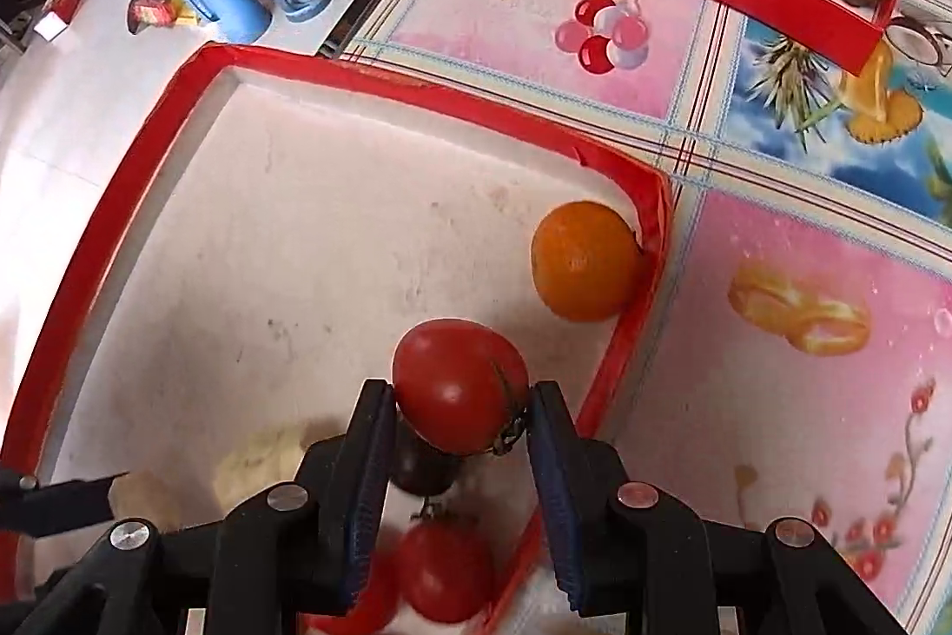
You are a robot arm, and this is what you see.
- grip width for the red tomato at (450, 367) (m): 0.030
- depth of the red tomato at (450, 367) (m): 0.112
